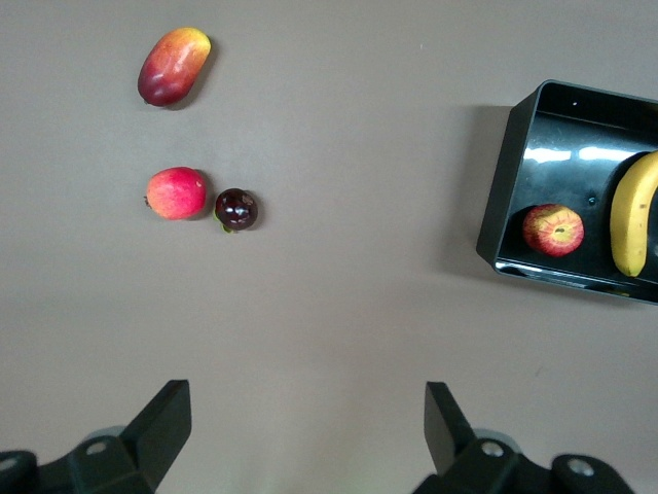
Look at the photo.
the 3d offset from hand to the dark fruit at x=236, y=208 in hand frame
[A] right: 4.9 inches, then down: 3.4 inches, then forward: 15.8 inches
[B] left: 4.9 inches, then up: 3.4 inches, then forward: 15.8 inches
[C] left: 4.9 inches, then down: 3.4 inches, then forward: 15.8 inches
[D] right: 4.9 inches, then up: 3.4 inches, then forward: 15.8 inches
B
